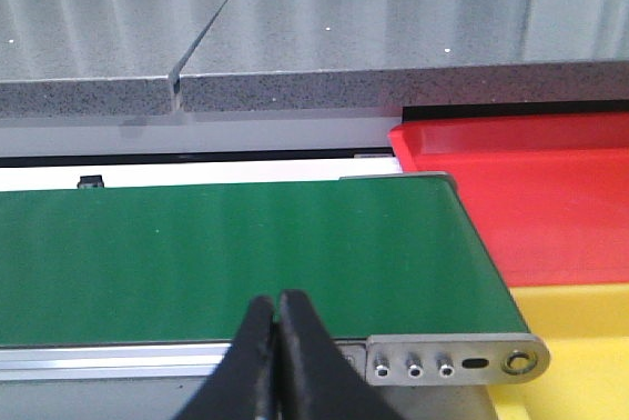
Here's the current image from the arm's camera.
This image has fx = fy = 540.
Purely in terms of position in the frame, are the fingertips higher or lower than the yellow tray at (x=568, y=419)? higher
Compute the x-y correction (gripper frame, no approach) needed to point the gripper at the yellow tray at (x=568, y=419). right: 14.9 cm, down: 14.2 cm
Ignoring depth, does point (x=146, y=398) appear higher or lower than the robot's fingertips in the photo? lower
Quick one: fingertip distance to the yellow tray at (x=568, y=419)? approximately 24.3 cm
